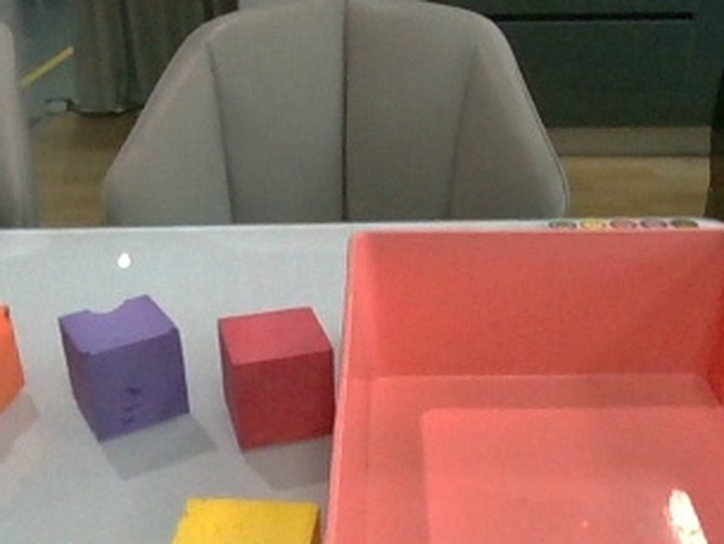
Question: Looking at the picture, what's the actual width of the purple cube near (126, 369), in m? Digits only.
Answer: 0.067

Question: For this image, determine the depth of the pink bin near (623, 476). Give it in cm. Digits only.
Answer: 53.8

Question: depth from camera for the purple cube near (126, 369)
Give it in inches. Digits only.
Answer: 22.3

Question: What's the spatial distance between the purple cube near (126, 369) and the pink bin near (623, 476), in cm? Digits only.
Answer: 29.7

